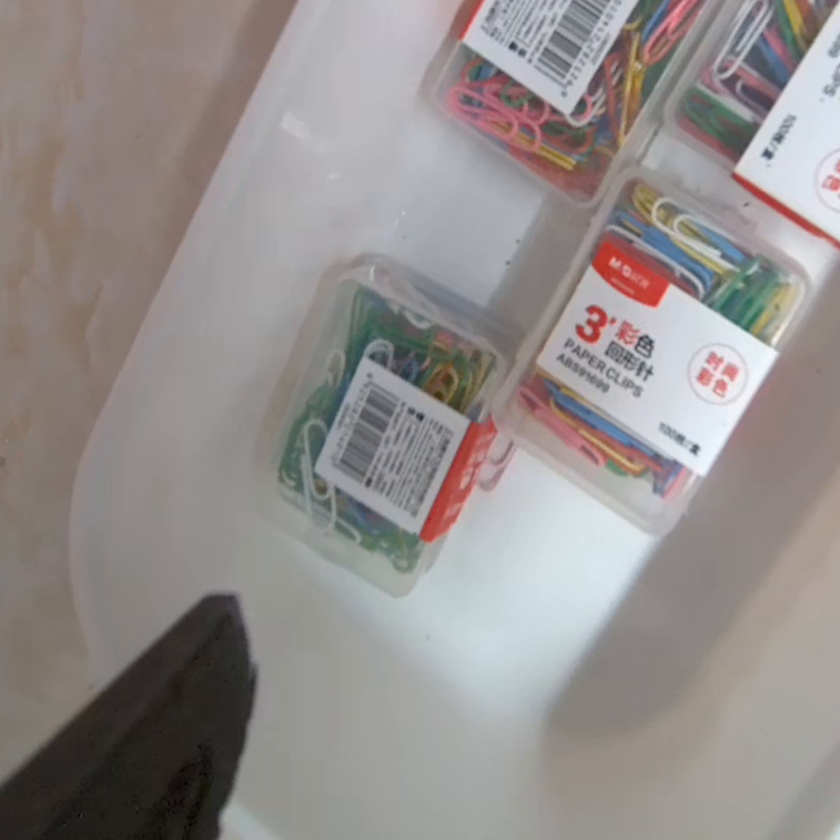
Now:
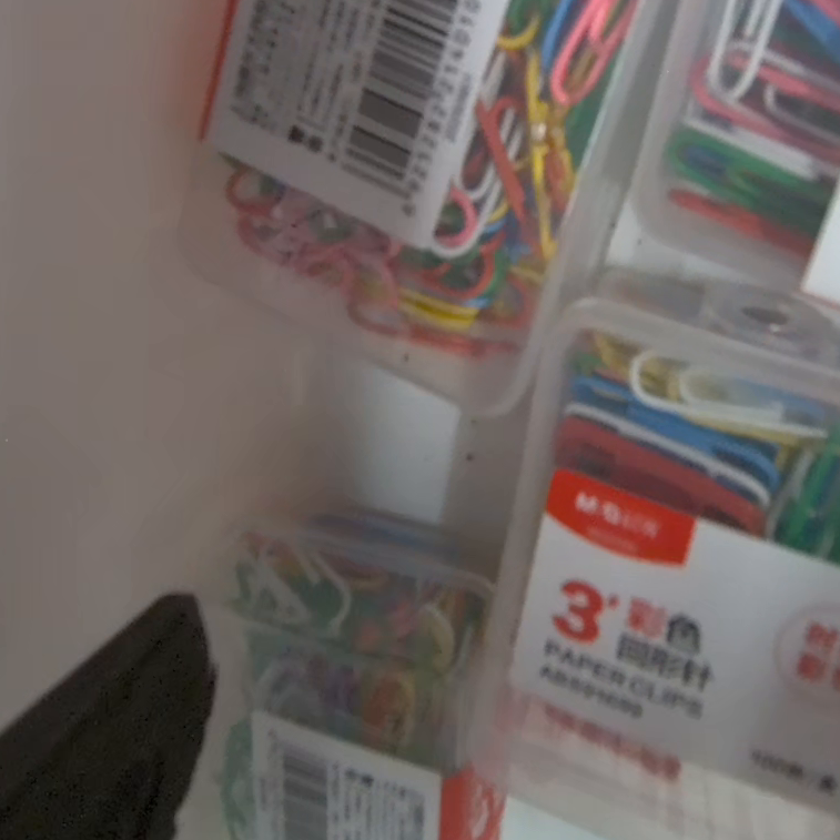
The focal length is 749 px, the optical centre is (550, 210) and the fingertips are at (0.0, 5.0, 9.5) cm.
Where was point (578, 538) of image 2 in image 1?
[604, 282]
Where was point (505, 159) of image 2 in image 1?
[610, 84]
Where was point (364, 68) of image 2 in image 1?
[557, 20]
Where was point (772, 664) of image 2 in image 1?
[686, 372]
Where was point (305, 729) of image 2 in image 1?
[393, 375]
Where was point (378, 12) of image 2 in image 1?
out of view
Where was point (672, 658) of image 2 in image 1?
[634, 359]
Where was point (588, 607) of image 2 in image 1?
[598, 322]
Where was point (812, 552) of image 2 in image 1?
[723, 314]
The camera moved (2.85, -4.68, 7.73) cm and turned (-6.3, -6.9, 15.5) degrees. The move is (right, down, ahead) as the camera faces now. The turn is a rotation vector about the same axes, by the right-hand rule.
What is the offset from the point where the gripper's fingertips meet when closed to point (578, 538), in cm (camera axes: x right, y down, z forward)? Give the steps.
Match in image 1: (604, 282)
Lens distortion: small
With the camera's turn undone = (604, 282) rotated by (6.3, 6.9, -15.5) degrees = (701, 171)
Disparity in y = 171 − 538 = -367 px
Pixels from centre = 171 − 210 = -39 px
Depth = (focal length × move down − pixels from centre × move ahead) ÷ disparity = (749 × (-4.68) − (-39) × 7.73) ÷ (-367) = (-3505.32 − (-301.47)) ÷ (-367) = -3203.85 ÷ (-367) = 8.7 cm
Right of the camera ≈ 0.3 cm
Down from the camera ≈ 3.6 cm
Offset = (right, down, depth) − fingertips = (0.3, 3.6, 8.7) − (0.0, 5.0, 9.5) = (0.3, -1.4, -0.8) cm
Would the fingertips close on that exact spot? maybe
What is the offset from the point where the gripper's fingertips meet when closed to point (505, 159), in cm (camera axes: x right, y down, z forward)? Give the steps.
Match in image 1: (610, 84)
Lens distortion: small
With the camera's turn undone = (610, 84) rotated by (6.3, 6.9, -15.5) degrees = (655, -29)
Disparity in y = -29 − 159 = -188 px
Pixels from centre = -29 − 210 = -239 px
Depth = (focal length × move down − pixels from centre × move ahead) ÷ disparity = (749 × (-4.68) − (-239) × 7.73) ÷ (-188) = (-3505.32 − (-1847.47)) ÷ (-188) = -1657.85 ÷ (-188) = 8.8 cm
Right of the camera = (x − centre x) × depth ÷ focal length = (505 − 550) × 8.8 ÷ 749 = -0.5 cm
Down from the camera = (y − centre y) × depth ÷ focal length = (159 − 210) × 8.8 ÷ 749 = -0.6 cm
Offset = (right, down, depth) − fingertips = (-0.5, -0.6, 8.8) − (0.0, 5.0, 9.5) = (-0.5, -5.6, -0.7) cm
Would the fingertips close on that exact spot? no
